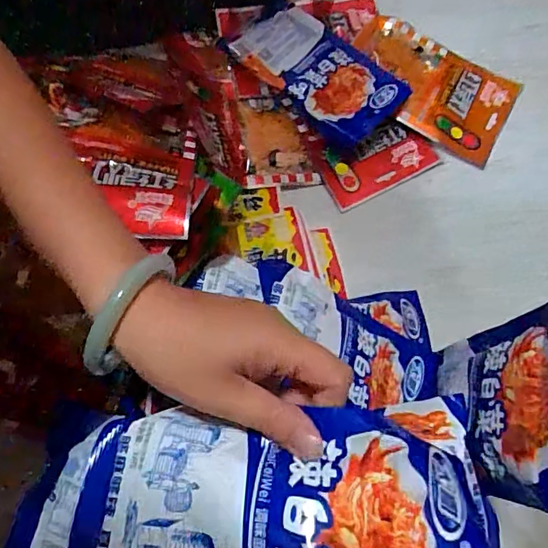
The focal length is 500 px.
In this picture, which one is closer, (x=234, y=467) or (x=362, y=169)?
(x=234, y=467)

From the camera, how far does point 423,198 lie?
0.603 metres

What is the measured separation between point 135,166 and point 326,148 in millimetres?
238

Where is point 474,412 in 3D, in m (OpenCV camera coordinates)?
(0.163, 0.112, 0.403)

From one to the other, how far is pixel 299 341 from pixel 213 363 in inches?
1.82

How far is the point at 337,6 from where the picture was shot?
0.694 metres

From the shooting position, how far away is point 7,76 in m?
0.286

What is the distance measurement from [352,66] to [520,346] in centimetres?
39.2

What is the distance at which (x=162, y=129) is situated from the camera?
0.529 meters

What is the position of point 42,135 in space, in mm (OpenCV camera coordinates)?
(-133, -80, 285)

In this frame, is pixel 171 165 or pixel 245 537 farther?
pixel 171 165

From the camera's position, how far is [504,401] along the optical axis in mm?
373

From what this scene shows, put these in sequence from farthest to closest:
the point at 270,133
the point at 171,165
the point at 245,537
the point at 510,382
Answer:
the point at 270,133, the point at 171,165, the point at 510,382, the point at 245,537

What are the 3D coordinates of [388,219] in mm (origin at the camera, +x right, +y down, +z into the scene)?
(137, -65, 589)

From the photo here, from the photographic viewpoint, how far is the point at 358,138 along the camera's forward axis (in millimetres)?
603

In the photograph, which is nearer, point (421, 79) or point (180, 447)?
point (180, 447)

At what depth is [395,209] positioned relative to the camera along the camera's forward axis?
594 millimetres

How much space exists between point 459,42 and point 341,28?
0.260 meters

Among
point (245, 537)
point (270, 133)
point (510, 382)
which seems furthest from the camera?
point (270, 133)

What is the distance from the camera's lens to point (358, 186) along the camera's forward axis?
0.599m

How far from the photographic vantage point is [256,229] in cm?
54.8

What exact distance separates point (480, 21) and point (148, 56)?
0.531m

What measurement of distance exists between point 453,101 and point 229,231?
1.125ft
